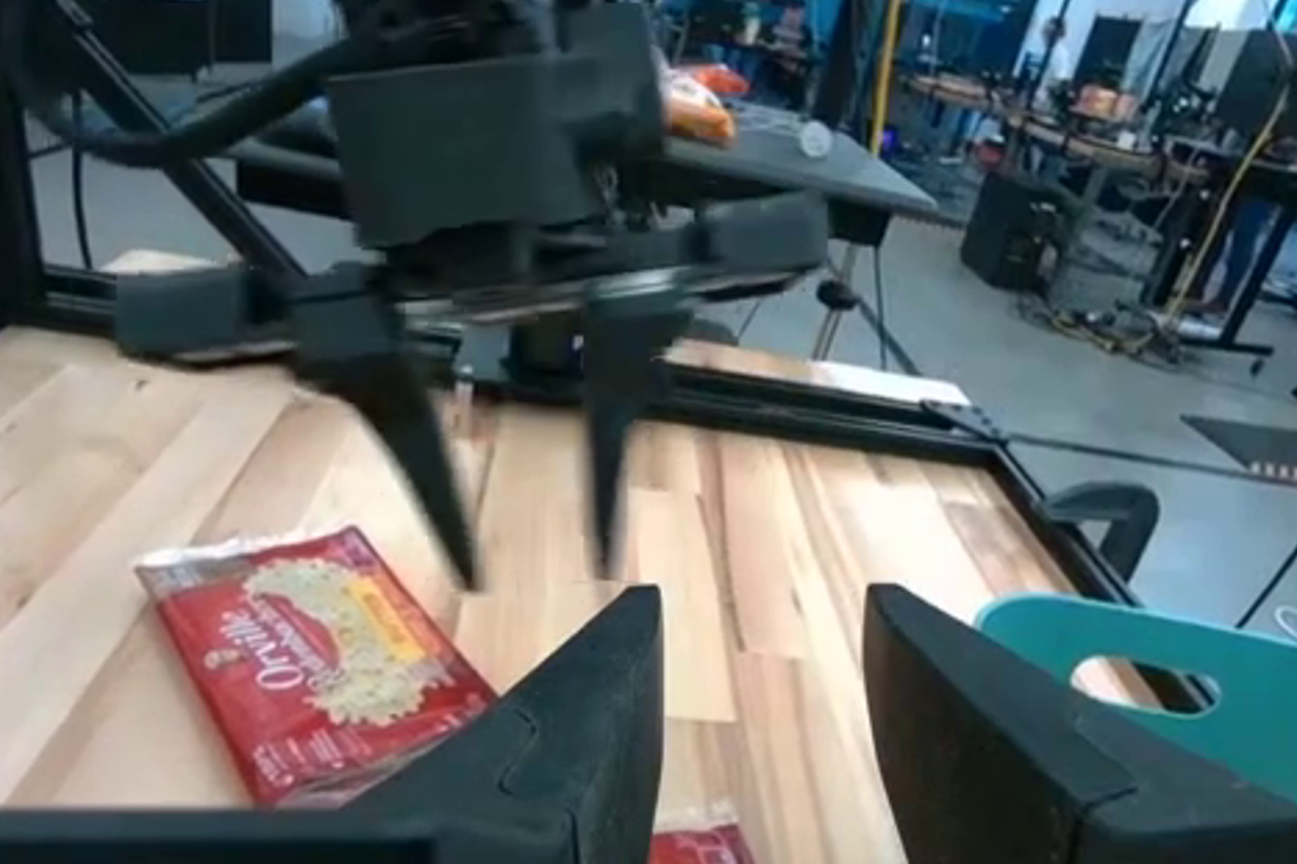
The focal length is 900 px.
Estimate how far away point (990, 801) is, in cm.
7.2
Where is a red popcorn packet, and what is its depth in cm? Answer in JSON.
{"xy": [340, 684], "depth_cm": 36.7}
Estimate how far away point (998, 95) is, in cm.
460.5
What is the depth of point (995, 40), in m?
4.70
